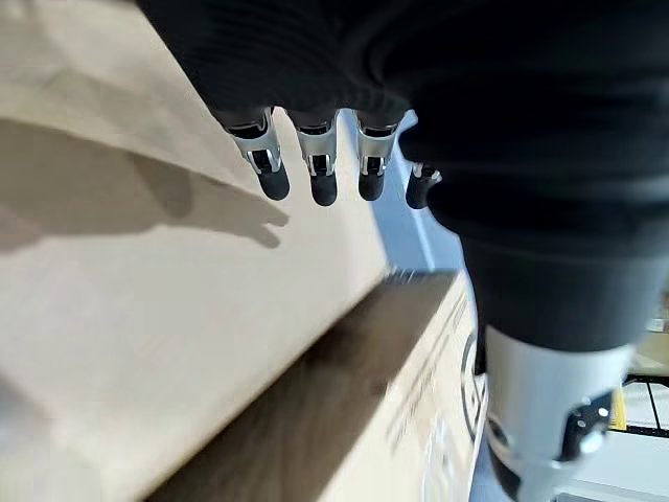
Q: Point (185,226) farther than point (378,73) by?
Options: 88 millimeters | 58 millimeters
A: 58 millimeters
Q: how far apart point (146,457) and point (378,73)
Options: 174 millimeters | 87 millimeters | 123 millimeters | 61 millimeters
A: 123 millimeters
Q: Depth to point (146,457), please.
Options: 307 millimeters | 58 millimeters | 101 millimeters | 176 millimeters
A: 101 millimeters
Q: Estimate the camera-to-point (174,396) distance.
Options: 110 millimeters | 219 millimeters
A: 110 millimeters
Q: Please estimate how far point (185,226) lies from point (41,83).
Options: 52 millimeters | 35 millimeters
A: 52 millimeters
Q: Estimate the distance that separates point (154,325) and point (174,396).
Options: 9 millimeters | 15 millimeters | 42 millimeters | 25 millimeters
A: 25 millimeters
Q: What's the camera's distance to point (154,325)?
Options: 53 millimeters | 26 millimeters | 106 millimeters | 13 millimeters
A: 106 millimeters
